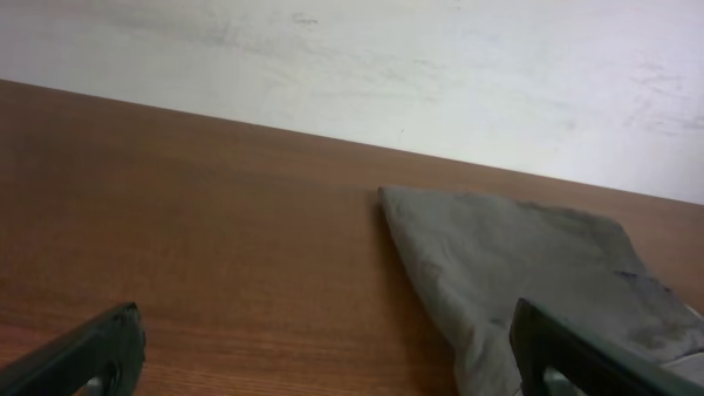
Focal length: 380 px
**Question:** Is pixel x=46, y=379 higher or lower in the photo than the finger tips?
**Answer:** lower

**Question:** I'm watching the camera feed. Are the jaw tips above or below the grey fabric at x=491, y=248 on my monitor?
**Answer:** below

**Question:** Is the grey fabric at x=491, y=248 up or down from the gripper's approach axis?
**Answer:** down

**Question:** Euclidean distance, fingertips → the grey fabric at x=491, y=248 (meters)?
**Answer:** 0.357 meters

